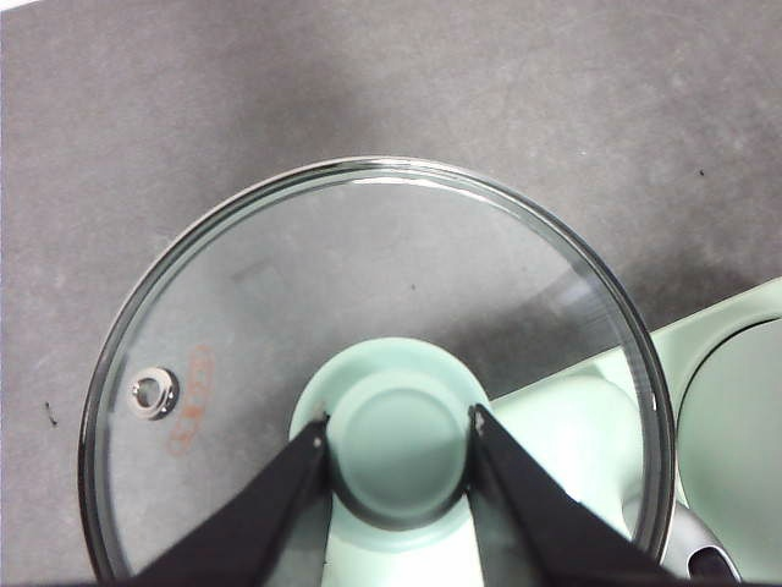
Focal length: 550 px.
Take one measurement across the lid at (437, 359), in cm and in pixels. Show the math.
Physical size ~ 15.3 cm
Edge pixels: (94, 373), (652, 351)
Size in the image = sqrt((652 - 94)**2 + (373 - 351)**2) = 558 px
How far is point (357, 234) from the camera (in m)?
0.370
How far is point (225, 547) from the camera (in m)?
0.073
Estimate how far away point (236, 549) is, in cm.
7.3
